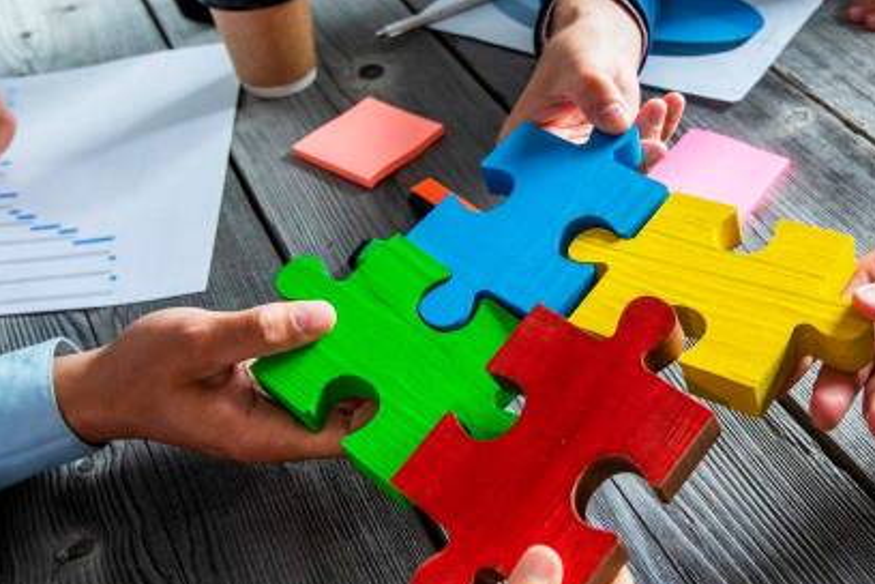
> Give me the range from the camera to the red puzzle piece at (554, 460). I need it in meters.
Approx. 0.553 meters.
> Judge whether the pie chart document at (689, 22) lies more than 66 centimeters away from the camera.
Yep.
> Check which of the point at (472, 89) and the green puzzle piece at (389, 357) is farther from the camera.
The point at (472, 89).
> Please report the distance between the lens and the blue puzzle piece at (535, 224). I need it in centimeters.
Approx. 64.9 centimeters.
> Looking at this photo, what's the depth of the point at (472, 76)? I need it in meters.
Approx. 0.894 meters.
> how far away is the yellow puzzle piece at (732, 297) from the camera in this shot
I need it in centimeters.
Approx. 60.7 centimeters.
